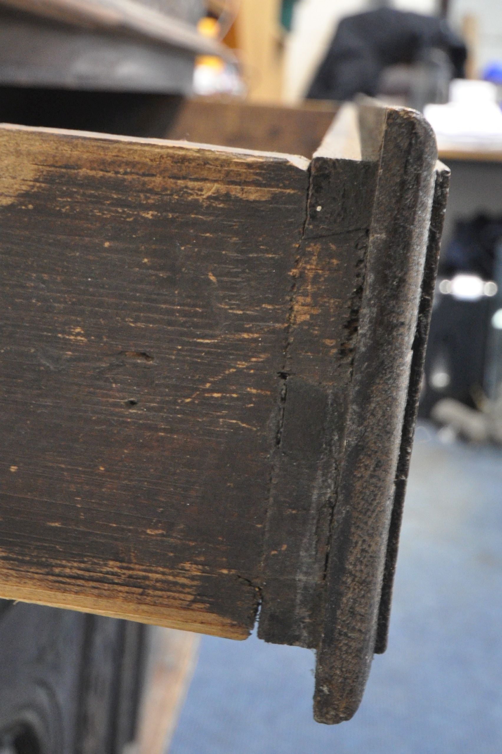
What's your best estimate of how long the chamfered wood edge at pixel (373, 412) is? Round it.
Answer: 7 inches
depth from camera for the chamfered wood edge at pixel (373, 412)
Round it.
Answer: 13 inches
